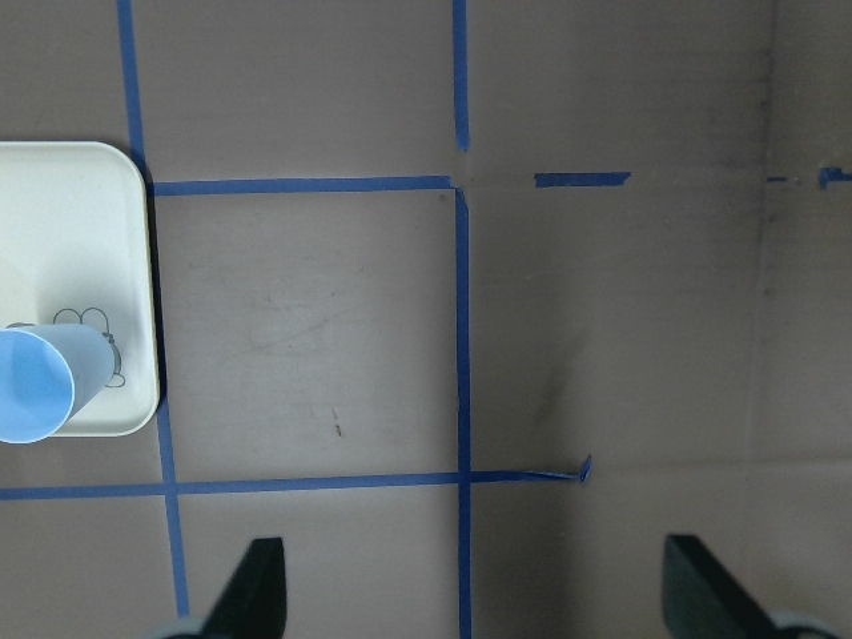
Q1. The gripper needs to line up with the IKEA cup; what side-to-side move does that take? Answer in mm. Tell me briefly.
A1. Best guess: 295 millimetres to the left.

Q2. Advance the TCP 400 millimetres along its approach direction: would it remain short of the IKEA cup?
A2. no

